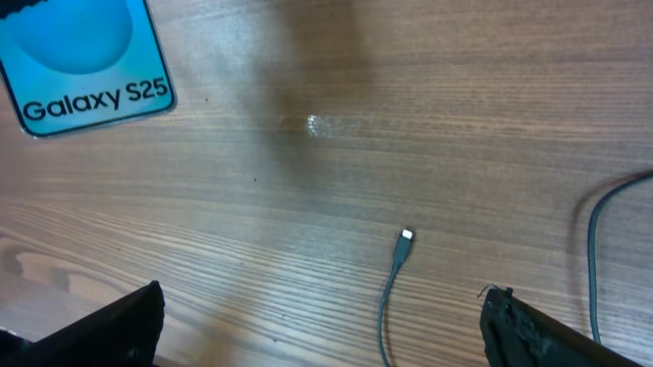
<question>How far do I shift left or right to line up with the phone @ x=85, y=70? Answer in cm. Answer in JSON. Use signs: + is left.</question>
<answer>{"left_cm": 11.5}</answer>
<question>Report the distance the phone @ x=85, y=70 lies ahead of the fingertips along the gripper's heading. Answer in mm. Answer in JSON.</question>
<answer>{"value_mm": 93}</answer>
